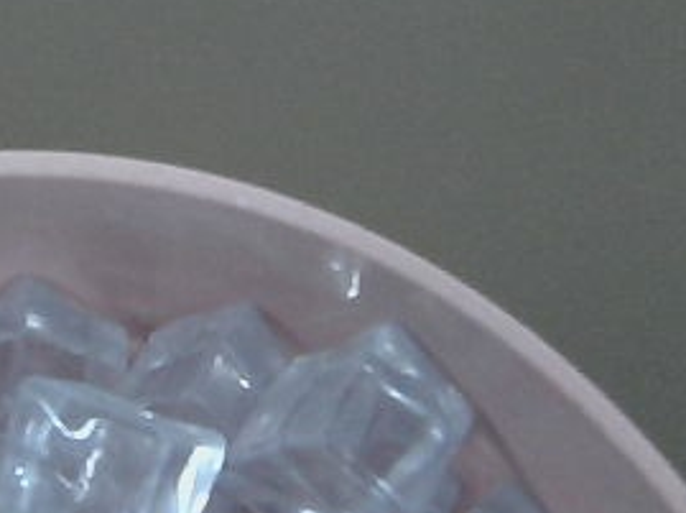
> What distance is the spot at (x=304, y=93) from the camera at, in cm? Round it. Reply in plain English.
The distance from the camera to the spot at (x=304, y=93) is 26 cm.
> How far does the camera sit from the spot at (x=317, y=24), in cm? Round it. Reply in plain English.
Measured from the camera, the spot at (x=317, y=24) is 26 cm away.
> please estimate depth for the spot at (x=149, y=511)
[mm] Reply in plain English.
The spot at (x=149, y=511) sits 165 mm from the camera.
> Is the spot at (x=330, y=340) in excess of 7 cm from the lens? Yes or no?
yes
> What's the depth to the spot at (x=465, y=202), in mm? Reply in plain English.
The spot at (x=465, y=202) is at a depth of 256 mm.
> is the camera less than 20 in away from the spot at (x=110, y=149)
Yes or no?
yes
